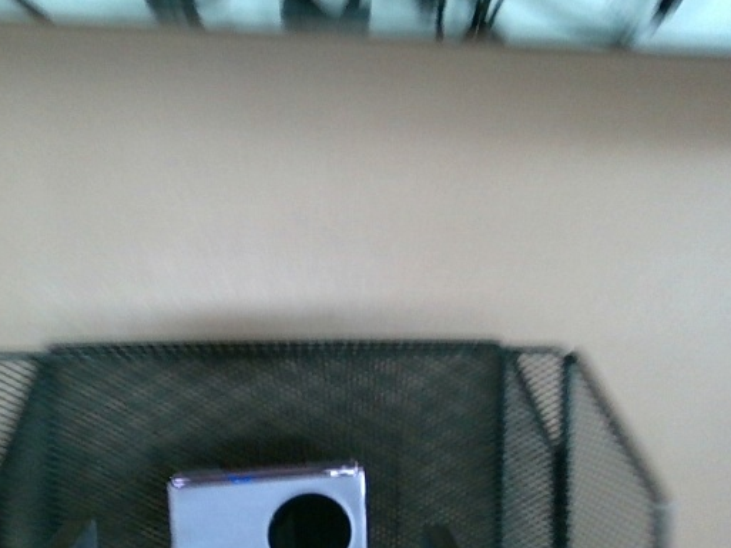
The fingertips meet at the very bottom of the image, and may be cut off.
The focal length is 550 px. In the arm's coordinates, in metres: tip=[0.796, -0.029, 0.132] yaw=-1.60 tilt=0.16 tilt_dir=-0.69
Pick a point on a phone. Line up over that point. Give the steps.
Phone: pixel (270, 540)
Where the gripper would land: (258, 492)
Error right in the image ≈ 0.005 m
Error up in the image ≈ -0.019 m
Image right, in the arm's axes = (cos(yaw), sin(yaw)) = (cos(-1.60), sin(-1.60)) = (-0.029, -1.000)
Image up, in the arm's axes = (-sin(yaw), cos(yaw)) = (1.000, -0.029)
Move = error right * image right + error up * image up = 0.005 * (-0.029, -1.000) + (-0.019) * (1.000, -0.029) = (-0.019, -0.004) m
Target = tip + move = (0.796, -0.029) + (-0.019, -0.004) = (0.777, -0.033) m
Distance to move = sqrt((-0.019)^2 + (-0.004)^2) = 0.019 m
Lined up before the move (within 0.02 m)? 0.019 < 0.02, so yes
